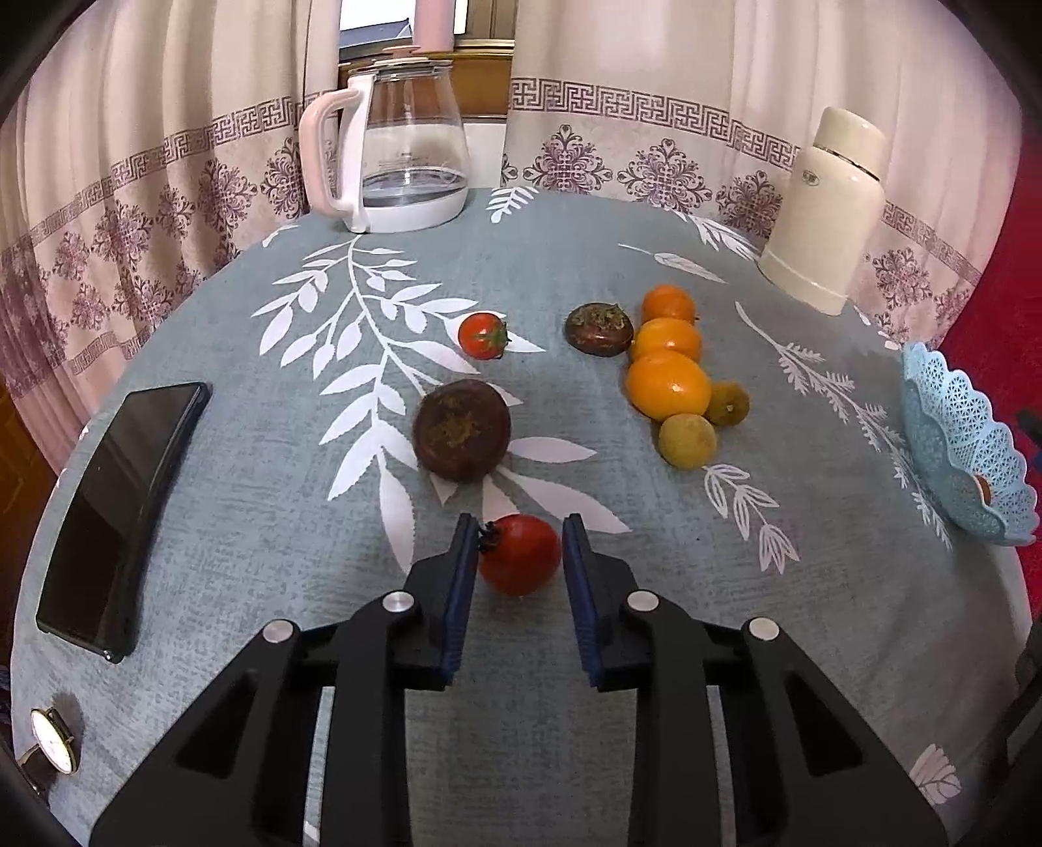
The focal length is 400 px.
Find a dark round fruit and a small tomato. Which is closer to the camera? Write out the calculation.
Dark round fruit: at (463, 440), depth ≈ 15.8 cm
Small tomato: at (482, 334), depth ≈ 21.3 cm
Comparison: 15.8 < 21.3
Answer: dark round fruit
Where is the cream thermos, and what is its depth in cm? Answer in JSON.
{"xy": [828, 209], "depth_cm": 28.1}
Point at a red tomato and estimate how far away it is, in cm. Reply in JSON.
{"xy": [520, 554], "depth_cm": 11.5}
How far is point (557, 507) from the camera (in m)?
0.16
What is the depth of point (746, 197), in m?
0.51
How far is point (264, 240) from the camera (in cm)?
32.8
